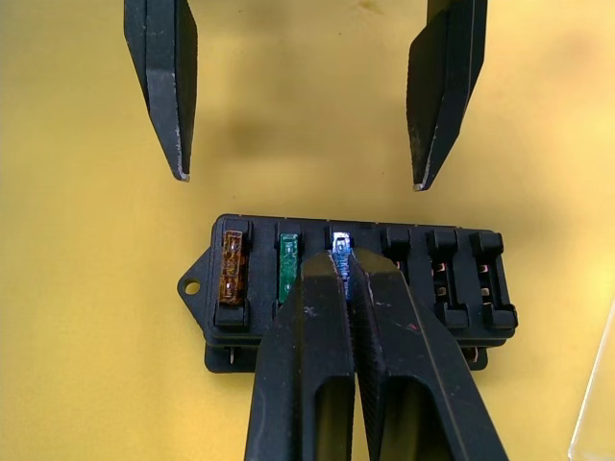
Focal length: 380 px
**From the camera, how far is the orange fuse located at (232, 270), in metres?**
0.109 metres

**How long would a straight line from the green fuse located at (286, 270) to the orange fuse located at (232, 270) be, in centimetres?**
1.6 centimetres

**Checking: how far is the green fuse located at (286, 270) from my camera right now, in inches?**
4.4 inches

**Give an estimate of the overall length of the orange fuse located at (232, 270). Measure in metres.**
0.022 metres

